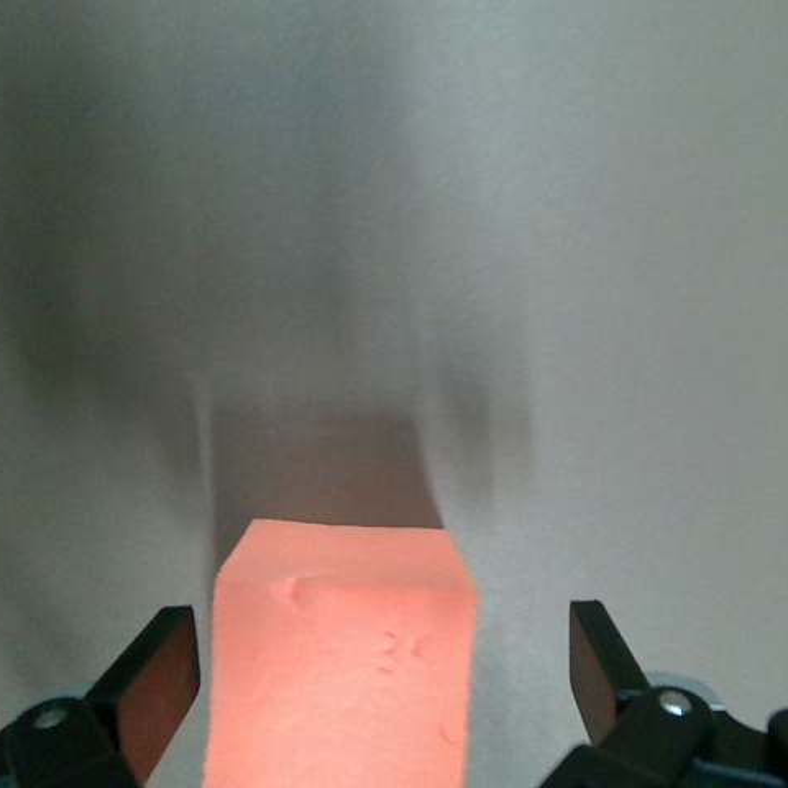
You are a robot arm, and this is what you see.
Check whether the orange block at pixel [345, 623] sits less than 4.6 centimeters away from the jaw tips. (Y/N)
Y.

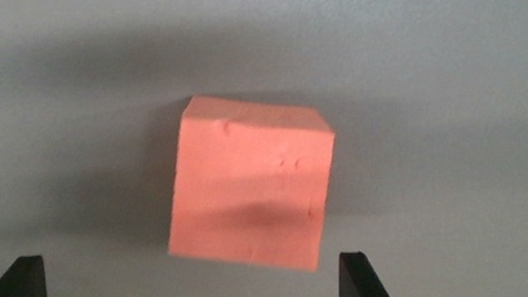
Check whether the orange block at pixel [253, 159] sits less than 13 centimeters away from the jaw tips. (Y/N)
Y.

